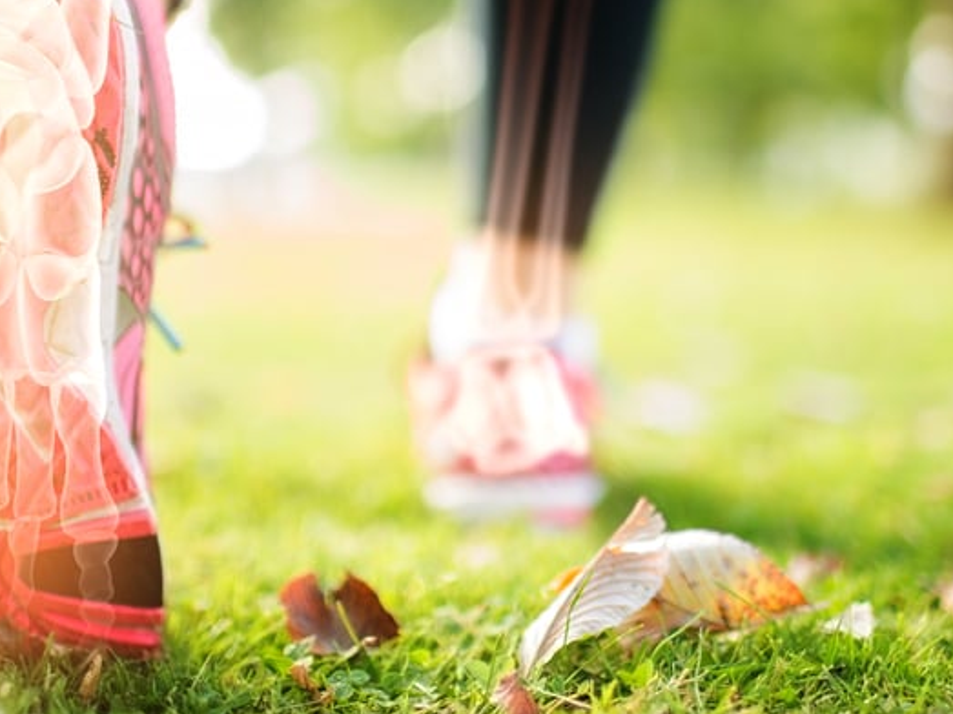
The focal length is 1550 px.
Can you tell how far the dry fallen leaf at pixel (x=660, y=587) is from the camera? 524 mm
